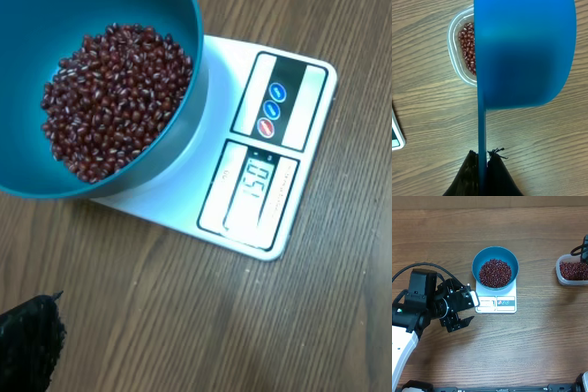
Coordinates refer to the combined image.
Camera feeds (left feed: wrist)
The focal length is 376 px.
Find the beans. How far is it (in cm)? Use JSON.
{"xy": [115, 92], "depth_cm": 25.5}
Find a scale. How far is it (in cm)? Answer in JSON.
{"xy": [224, 77], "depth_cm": 28.4}
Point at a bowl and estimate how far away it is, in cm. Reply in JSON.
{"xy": [25, 35], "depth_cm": 26.5}
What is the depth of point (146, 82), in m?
0.26
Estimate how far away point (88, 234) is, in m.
0.30
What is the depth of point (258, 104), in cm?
27.6
